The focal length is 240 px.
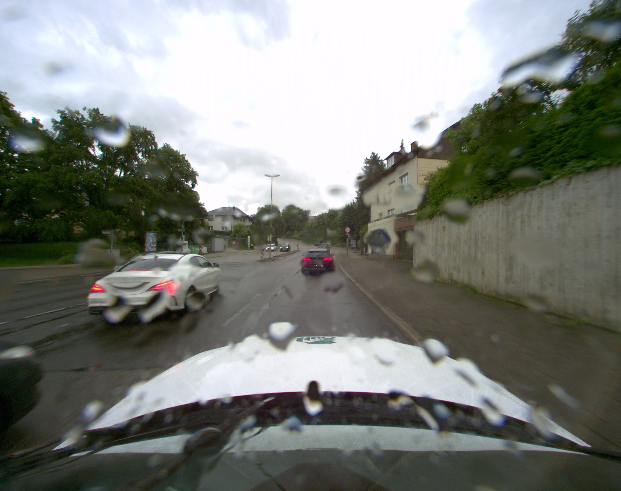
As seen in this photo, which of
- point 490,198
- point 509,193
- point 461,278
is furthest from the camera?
point 461,278

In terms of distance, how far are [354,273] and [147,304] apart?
1019 cm

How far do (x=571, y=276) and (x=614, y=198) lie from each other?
57.6 inches

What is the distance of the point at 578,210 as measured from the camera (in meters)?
4.32

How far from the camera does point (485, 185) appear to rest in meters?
7.45

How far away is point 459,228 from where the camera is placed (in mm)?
8118

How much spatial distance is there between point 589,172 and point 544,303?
2.59 m

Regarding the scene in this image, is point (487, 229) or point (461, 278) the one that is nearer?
point (487, 229)

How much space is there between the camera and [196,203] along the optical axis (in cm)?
3768

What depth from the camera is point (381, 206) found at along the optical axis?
27511 mm

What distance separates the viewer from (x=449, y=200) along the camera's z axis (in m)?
8.35

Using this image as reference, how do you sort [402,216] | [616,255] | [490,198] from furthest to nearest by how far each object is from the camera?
[402,216]
[490,198]
[616,255]

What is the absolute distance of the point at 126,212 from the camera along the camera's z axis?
26.9m

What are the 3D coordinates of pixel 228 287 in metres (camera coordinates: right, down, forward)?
(-3.04, 1.55, 8.97)

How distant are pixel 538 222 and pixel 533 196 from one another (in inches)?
24.0

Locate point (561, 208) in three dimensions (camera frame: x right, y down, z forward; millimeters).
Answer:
(4913, -722, 4635)

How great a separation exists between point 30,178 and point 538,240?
35897mm

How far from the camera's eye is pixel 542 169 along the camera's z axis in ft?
17.7

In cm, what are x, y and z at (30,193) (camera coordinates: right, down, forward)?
(-2616, -483, 2264)

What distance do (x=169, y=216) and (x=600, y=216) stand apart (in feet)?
136

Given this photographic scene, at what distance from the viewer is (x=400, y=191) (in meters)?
22.9

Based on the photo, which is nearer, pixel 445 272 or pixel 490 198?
pixel 490 198
